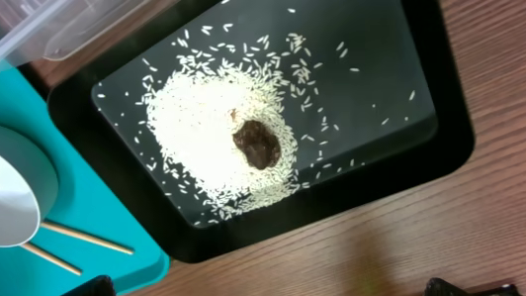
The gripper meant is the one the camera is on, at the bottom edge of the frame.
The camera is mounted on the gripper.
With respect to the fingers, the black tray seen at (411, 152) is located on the right.
